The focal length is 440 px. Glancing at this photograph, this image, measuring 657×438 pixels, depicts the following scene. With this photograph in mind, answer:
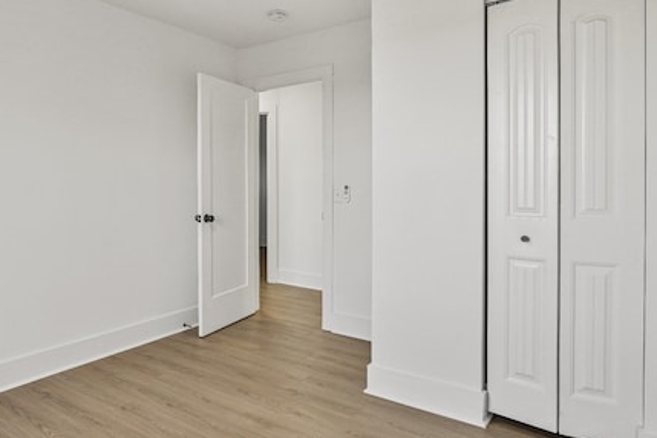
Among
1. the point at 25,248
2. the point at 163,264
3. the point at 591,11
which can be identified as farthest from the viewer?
the point at 163,264

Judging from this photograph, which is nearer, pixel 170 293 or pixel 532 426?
pixel 532 426

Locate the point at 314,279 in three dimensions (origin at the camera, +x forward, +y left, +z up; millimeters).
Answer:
(5357, 195, -718)

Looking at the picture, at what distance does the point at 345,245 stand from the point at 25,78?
8.78 feet

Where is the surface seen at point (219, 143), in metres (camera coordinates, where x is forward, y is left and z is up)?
(3.66, 0.95, 0.66)

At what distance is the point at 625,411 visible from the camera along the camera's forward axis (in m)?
2.20

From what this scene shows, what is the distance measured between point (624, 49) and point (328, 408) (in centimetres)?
227

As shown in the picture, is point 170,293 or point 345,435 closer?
point 345,435

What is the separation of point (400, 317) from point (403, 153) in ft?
3.12

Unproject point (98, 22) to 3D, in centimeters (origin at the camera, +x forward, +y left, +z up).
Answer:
(295, 169, 144)

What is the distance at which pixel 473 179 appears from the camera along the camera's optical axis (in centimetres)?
242

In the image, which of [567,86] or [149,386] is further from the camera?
[149,386]

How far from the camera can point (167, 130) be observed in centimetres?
357

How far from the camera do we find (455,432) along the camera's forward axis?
2.38 metres

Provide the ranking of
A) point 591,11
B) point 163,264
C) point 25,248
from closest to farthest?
point 591,11 < point 25,248 < point 163,264

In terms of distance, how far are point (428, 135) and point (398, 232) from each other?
1.87 feet

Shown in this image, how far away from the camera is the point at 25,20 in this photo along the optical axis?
2.52m

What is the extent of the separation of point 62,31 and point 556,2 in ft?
9.68

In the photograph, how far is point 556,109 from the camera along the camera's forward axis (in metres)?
2.22

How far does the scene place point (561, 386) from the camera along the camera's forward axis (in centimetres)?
231

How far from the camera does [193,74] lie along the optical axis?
3.78m

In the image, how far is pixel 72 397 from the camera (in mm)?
2488

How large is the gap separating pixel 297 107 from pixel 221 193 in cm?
205
